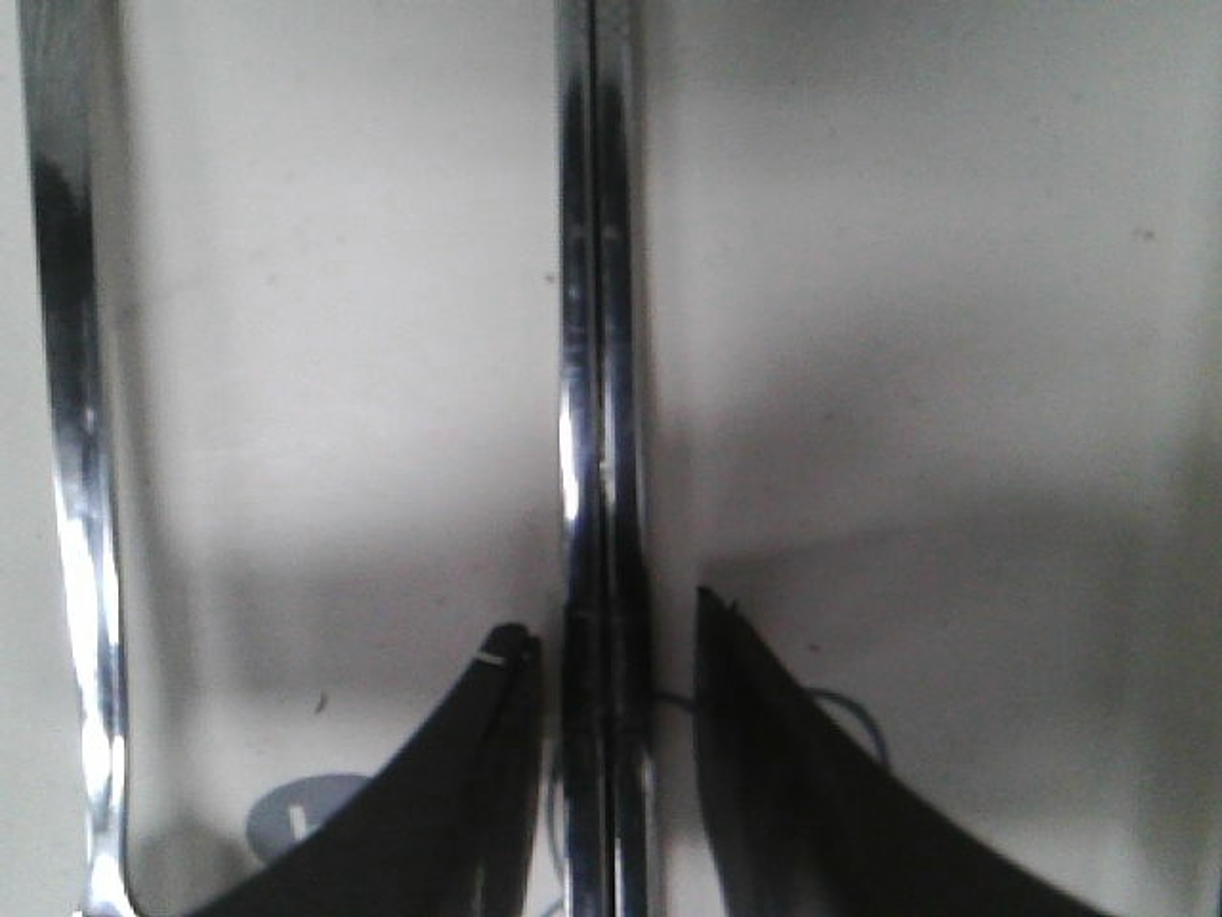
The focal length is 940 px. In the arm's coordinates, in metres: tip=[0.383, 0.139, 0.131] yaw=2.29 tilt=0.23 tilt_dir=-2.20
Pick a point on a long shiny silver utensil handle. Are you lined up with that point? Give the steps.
Long shiny silver utensil handle: at (73, 425)
Where the gripper would land: (632, 664)
Gap right in the picture ≈ -0.070 m
Gap up in the picture ≈ 0.034 m
Picture right, in the arm's axes = (cos(yaw), sin(yaw)) = (cos(2.29), sin(2.29)) = (-0.659, 0.752)
Picture up, in the arm's axes = (-sin(yaw), cos(yaw)) = (-0.752, -0.659)
Move = gap right × picture right + gap up × picture up = -0.070 × (-0.659, 0.752) + 0.034 × (-0.752, -0.659) = (0.021, -0.075) m
Target = tip + move = (0.383, 0.139) + (0.021, -0.075) = (0.404, 0.064) m
Length of the move = √(0.021² + (-0.075)²) = 0.078 m
Lined up (within 0.02 m)? 0.078 ≥ 0.02, so no
